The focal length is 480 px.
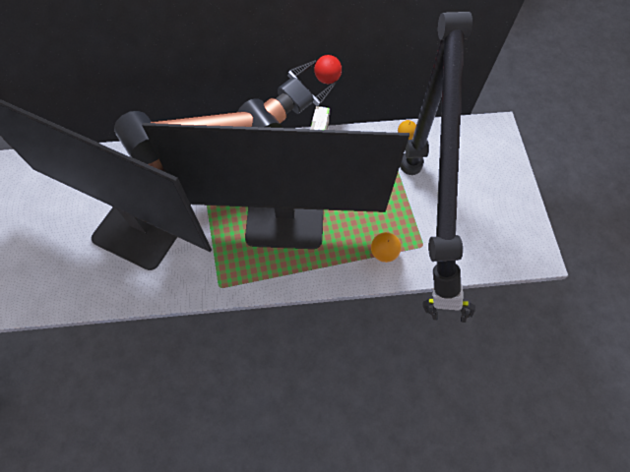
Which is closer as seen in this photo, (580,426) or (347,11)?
(347,11)

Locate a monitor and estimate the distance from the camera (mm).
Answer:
(281, 174), 1146 mm

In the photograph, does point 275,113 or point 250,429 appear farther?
point 250,429

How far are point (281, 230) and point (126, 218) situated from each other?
0.43 m

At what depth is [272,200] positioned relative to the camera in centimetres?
126.4

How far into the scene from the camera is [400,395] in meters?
1.95

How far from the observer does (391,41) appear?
154.7cm

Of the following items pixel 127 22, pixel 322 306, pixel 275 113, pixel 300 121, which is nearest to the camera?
pixel 275 113

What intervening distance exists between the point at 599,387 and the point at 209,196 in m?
1.78

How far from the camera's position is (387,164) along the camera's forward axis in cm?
109.0

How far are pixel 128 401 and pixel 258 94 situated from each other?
1.32m

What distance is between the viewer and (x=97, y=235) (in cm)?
135.3

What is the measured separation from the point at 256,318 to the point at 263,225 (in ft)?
2.69

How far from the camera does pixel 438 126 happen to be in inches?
60.51

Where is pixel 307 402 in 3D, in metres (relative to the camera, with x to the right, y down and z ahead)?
(-0.030, 0.677, 1.939)

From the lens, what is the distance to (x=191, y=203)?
1.30m

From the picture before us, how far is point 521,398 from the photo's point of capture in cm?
195.4

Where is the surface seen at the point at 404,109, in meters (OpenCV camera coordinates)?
(0.348, -0.494, 1.867)
